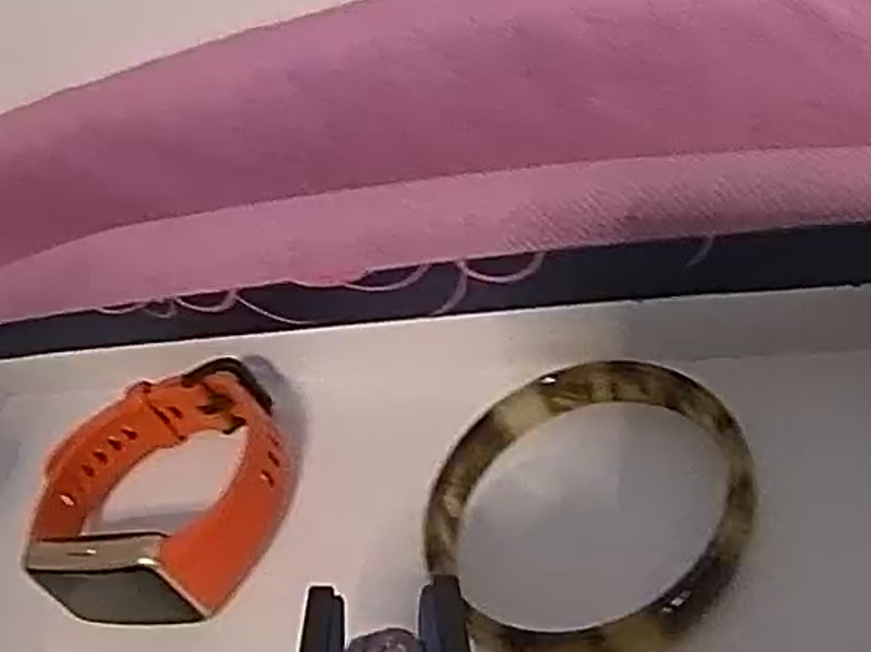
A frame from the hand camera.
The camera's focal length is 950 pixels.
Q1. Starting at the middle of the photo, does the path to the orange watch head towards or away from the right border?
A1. Away from

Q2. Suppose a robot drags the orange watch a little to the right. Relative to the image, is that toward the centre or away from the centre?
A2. Toward the centre

